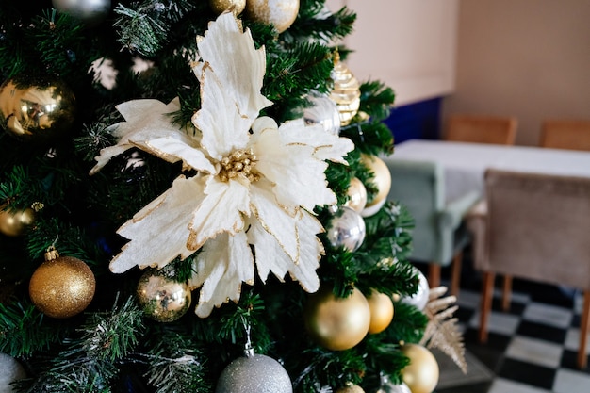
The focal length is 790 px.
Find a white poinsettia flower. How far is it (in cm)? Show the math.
Location: (230, 180)
Endpoints: (230, 13), (233, 299)
Apparent size = √((233 − 230)² + (299 − 13)²) = 286 px
Actual size ≈ 28.8 cm
Distance from the camera = focal length × actual size / apparent size = 790 × 28.8 / 286 = 79.6 cm
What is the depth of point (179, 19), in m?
0.866
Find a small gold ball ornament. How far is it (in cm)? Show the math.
Location: (345, 90)
Endpoints: (337, 52), (350, 122)
Apparent size = √((350 − 337)² + (122 − 52)²) = 71 px
Actual size ≈ 9.1 cm
Distance from the camera = focal length × actual size / apparent size = 790 × 9.1 / 71 = 101.3 cm
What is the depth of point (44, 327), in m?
0.849
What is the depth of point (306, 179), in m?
0.794
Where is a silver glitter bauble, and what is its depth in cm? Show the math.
Location: (346, 228)
Endpoints: (338, 206), (353, 251)
Apparent size = √((353 − 338)² + (251 − 206)²) = 47 px
Actual size ≈ 5.6 cm
Distance from the camera = focal length × actual size / apparent size = 790 × 5.6 / 47 = 94.1 cm
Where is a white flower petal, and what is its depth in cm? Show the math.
Location: (236, 62)
Endpoints: (216, 20), (257, 115)
Apparent size = √((257 − 216)² + (115 − 20)²) = 103 px
Actual size ≈ 10.4 cm
Distance from the camera = focal length × actual size / apparent size = 790 × 10.4 / 103 = 79.8 cm
